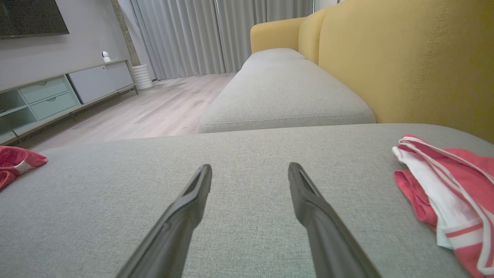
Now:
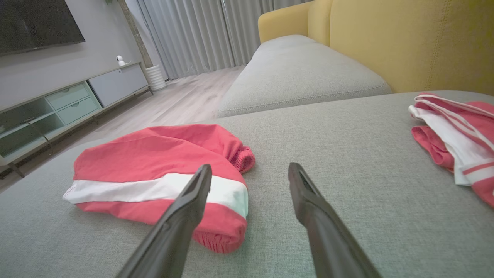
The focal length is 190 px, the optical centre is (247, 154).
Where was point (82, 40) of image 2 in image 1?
[66, 32]
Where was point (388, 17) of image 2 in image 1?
[375, 44]
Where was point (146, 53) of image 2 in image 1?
[134, 51]
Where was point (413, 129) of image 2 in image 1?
[396, 172]
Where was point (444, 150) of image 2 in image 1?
[427, 203]
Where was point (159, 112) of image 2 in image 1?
[142, 114]
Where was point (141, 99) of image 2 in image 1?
[124, 98]
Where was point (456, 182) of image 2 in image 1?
[438, 243]
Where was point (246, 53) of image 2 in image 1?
[237, 60]
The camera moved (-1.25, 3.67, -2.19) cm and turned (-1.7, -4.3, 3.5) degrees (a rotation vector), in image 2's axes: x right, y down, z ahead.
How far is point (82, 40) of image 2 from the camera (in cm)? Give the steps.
In image 1: (66, 32)
Lens distortion: too large to triangulate
Depth: about 210.7 cm
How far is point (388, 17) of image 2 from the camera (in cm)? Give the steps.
In image 1: (375, 44)
Lens distortion: too large to triangulate
Depth: about 54.8 cm
